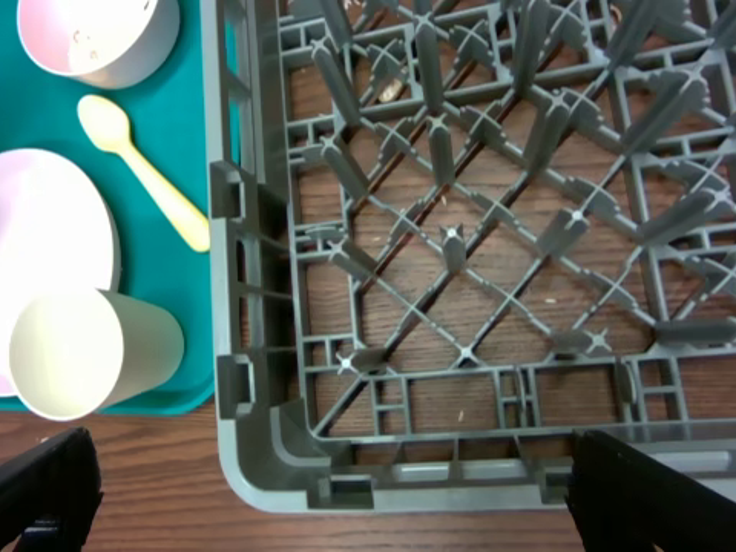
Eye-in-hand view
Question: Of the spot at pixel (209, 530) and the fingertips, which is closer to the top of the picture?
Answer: The fingertips are closer to the top edge than the spot at pixel (209, 530).

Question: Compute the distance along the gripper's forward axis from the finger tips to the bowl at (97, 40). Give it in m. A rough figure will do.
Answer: 0.35 m from the fingertips.

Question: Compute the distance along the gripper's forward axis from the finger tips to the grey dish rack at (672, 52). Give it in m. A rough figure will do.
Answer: 0.24 m from the fingertips.

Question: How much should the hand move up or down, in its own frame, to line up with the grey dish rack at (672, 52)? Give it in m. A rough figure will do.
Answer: It's 0.07 m up in the gripper's frame.

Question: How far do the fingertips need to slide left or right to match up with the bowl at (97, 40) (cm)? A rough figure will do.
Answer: It comes to 18 cm left.

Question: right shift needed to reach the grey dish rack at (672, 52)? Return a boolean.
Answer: True

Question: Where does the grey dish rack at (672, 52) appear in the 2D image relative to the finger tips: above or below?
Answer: In the 2D image, the grey dish rack at (672, 52) is above the finger tips.

